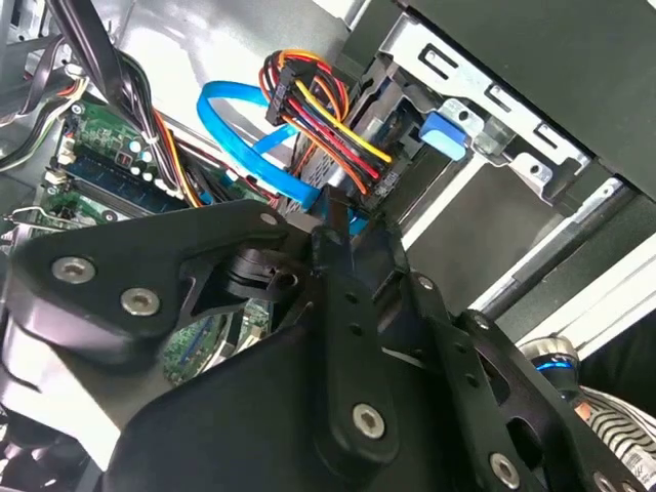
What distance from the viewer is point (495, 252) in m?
0.186

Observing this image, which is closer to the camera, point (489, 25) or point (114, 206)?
point (489, 25)

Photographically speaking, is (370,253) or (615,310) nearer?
(370,253)

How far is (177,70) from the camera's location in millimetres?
277

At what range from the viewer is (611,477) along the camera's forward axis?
3.09 inches

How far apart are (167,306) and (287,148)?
0.811 feet

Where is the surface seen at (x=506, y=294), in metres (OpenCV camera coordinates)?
(0.075, 0.021, 0.168)

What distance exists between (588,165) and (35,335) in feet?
0.526

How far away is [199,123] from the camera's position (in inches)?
11.71

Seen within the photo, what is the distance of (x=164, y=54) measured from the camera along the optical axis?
272mm

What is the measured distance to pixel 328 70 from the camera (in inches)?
7.05

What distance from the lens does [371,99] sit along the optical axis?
184 millimetres

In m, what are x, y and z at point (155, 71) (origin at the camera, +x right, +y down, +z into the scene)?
(-0.118, -0.119, 0.278)

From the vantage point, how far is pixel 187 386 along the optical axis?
0.064 metres

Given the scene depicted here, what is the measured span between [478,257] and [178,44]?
23.2 cm

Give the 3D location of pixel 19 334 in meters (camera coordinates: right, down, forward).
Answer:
(-0.049, 0.015, 0.064)

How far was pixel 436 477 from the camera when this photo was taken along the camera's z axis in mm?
67

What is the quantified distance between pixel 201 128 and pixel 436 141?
0.695 feet

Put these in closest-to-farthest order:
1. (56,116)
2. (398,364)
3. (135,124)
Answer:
(398,364) → (135,124) → (56,116)

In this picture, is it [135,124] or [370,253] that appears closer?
[370,253]

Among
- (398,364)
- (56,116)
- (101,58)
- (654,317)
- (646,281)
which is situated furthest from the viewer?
(654,317)

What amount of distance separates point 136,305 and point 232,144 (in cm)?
9.7

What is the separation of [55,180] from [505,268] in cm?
29.2
